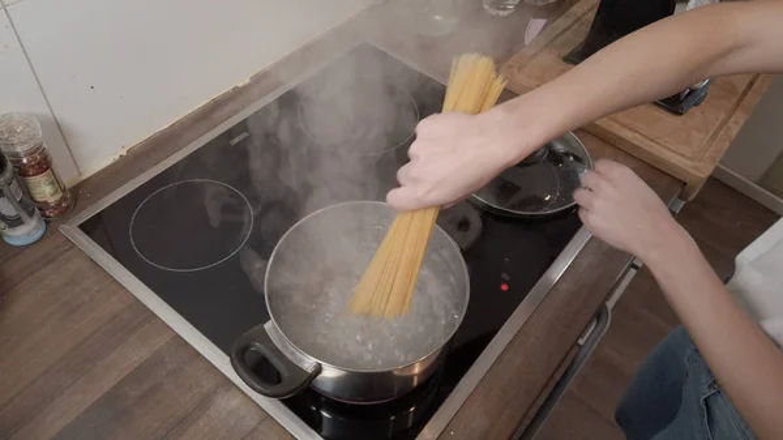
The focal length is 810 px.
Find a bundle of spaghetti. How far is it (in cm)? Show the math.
Location: (418, 226)
Opposite edges: (373, 315), (486, 56)
Apparent size = sqrt((486 - 373)**2 + (315 - 56)**2) = 283 px
Real size ~ 24.5 cm
Depth = focal length * real size / apparent size = 810 * 24.5 / 283 = 70.1 cm
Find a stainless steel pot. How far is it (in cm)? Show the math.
Location: (336, 332)
Opposite edges: (231, 358), (466, 267)
Apparent size = sqrt((466 - 231)**2 + (358 - 267)**2) = 252 px
Real size ~ 25.1 cm
Depth = focal length * real size / apparent size = 810 * 25.1 / 252 = 80.7 cm
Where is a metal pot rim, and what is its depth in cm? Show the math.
Location: (355, 370)
Opposite edges: (264, 281), (465, 310)
Apparent size = sqrt((465 - 264)**2 + (310 - 281)**2) = 203 px
Real size ~ 18.7 cm
Depth = focal length * real size / apparent size = 810 * 18.7 / 203 = 74.6 cm
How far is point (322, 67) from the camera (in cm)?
108.1
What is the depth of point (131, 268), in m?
0.842
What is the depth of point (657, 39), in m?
0.727
